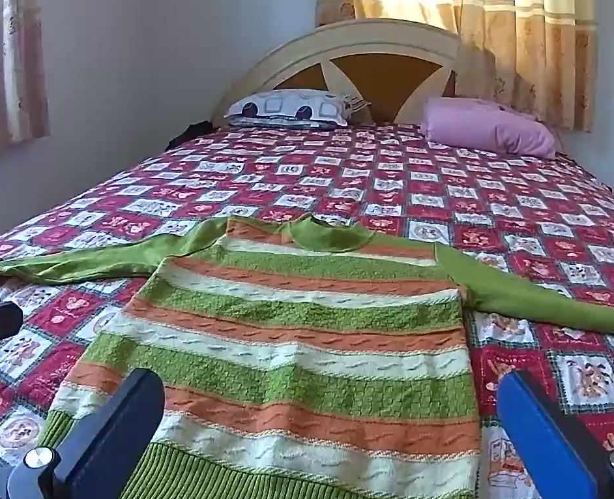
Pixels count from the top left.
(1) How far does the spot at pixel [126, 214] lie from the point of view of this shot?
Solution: about 81.2 cm
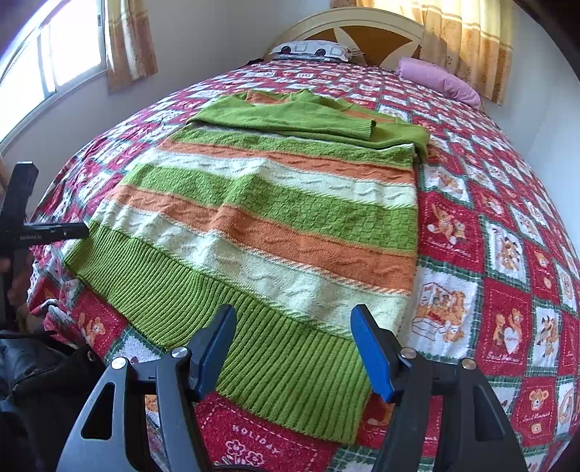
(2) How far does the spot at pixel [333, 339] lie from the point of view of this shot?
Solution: about 14.1 cm
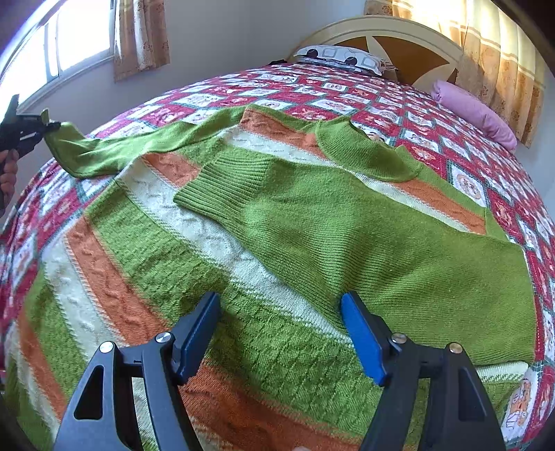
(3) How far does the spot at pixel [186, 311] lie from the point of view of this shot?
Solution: about 11.1 cm
